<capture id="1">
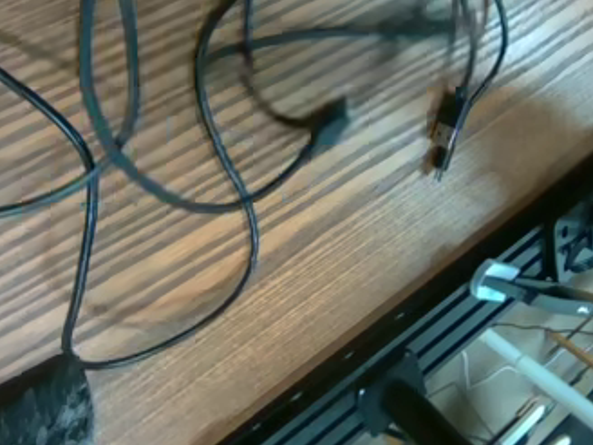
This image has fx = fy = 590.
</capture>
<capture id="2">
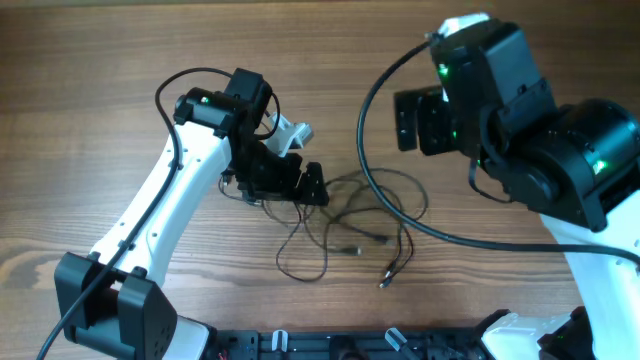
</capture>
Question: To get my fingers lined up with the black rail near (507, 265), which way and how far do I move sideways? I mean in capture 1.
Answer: Taken left-right from the claw, the black rail near (507, 265) is located 0.091 m to the right.

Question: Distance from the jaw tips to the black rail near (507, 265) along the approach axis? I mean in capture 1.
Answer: The along-axis distance from the fingertips to the black rail near (507, 265) works out to 0.257 m.

